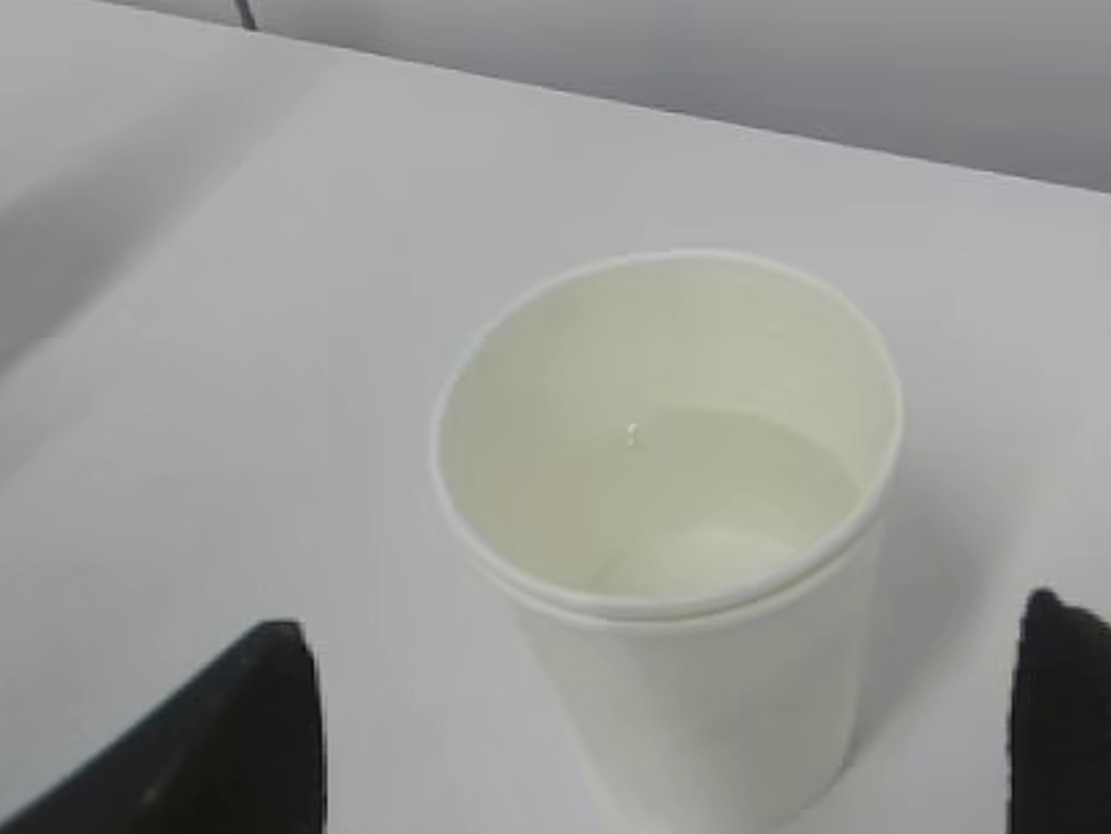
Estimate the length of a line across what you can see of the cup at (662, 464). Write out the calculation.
Actual size ≈ 10.3 cm
Endpoints: (606, 792), (699, 253)
Apparent size = √((699 - 606)² + (792 - 253)²) = 547 px
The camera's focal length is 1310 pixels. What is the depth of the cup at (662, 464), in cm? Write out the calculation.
Depth = focal length · actual size / apparent size = 1310 · 10.3 / 547 = 24.7 cm
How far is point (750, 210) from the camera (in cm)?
38.1
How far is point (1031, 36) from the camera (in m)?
0.38
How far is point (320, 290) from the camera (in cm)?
38.0
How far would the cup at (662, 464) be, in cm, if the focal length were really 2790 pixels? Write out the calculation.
Depth = focal length · actual size / apparent size = 2790 · 10.3 / 547 = 52.5 cm
